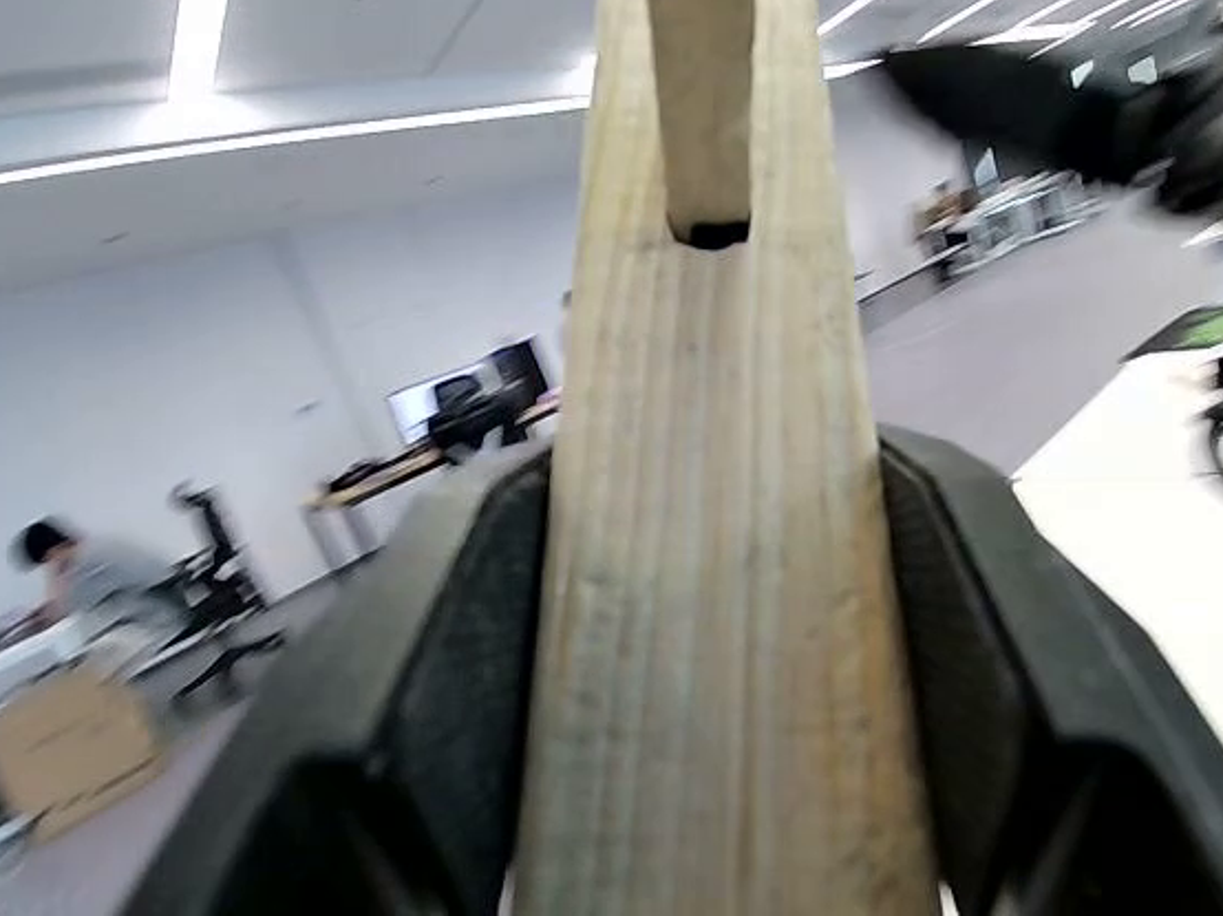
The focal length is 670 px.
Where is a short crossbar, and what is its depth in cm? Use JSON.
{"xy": [698, 36], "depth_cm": 7.3}
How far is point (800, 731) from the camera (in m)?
0.069
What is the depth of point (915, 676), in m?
0.071
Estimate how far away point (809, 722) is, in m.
0.069
